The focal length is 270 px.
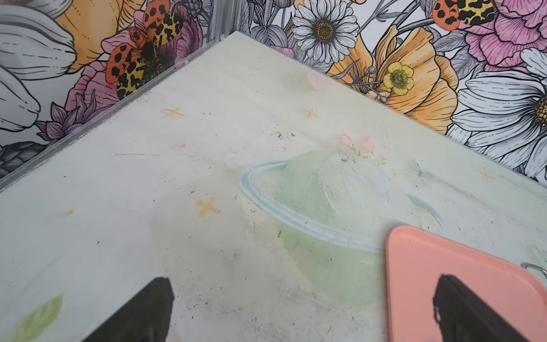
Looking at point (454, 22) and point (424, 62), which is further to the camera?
point (424, 62)

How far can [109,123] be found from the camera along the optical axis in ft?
1.070

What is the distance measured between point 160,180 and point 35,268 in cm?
10.7

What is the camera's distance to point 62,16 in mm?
273

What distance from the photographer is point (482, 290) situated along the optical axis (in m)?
0.303

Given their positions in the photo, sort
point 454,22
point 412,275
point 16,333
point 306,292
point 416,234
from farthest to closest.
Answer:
point 454,22 → point 416,234 → point 412,275 → point 306,292 → point 16,333

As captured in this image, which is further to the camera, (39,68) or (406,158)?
(406,158)

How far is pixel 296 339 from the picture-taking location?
9.59 inches

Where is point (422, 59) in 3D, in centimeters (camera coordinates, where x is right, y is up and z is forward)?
(27.3, 19.1, 45.1)

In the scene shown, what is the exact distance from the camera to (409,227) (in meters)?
0.321

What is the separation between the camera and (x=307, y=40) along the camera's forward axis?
1.685 feet

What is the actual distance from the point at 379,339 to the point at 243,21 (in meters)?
0.539

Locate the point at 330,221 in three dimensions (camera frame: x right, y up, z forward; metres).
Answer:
(0.067, -0.054, 0.318)

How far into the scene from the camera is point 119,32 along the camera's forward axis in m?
0.344

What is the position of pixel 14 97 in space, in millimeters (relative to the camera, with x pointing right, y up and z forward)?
(-230, 64, 270)

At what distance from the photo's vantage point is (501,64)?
405mm

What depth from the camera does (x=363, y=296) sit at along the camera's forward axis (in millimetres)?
275

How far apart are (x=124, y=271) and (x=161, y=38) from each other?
1.048 feet

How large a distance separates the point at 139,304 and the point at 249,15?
55.0 centimetres

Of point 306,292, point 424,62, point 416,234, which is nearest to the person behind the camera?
point 306,292

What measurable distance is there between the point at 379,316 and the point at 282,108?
0.281 meters

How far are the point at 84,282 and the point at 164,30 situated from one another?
33.2 centimetres

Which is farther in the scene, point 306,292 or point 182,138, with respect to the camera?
point 182,138
